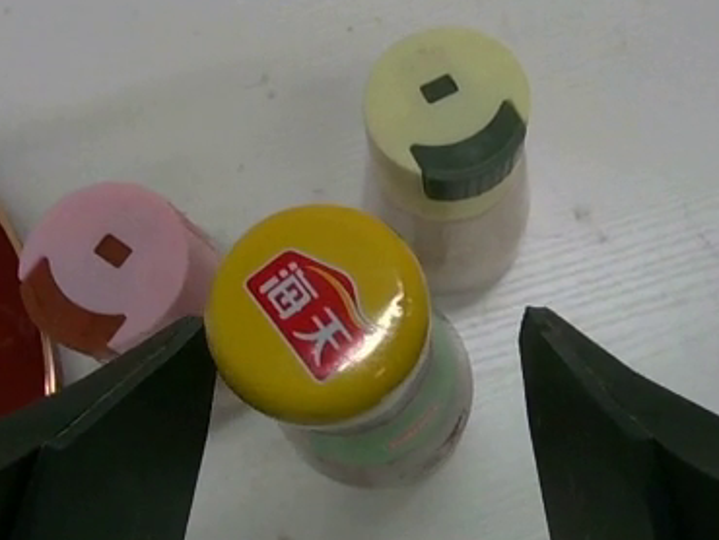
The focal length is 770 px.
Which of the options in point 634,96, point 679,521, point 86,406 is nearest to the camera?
point 679,521

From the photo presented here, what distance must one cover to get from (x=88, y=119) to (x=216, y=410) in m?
0.142

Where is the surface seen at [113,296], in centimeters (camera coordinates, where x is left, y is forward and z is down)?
(6.3, 20.1, 0.7)

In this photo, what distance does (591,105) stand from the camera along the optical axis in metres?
0.316

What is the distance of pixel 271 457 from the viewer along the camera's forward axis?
0.292 metres

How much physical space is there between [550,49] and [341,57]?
92mm

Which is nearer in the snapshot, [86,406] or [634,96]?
[86,406]

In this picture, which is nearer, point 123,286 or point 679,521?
point 679,521

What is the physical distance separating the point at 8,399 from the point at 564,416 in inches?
10.02

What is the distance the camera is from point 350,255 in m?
0.125

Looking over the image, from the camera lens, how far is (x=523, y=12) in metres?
0.330

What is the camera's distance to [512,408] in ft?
0.942

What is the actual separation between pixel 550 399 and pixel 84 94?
0.285m

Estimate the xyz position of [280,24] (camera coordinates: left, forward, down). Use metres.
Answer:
(0.035, 0.341, -0.111)

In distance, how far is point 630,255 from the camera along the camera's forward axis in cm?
29.7

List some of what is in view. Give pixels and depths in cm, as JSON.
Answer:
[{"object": "cream shaker", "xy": [444, 146], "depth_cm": 20.2}, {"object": "pink-capped shaker", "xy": [111, 265], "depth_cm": 20.3}, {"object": "yellow-capped jar", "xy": [319, 319], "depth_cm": 12.2}]

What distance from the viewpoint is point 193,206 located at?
32.2 centimetres

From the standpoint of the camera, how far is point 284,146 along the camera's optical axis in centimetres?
32.4
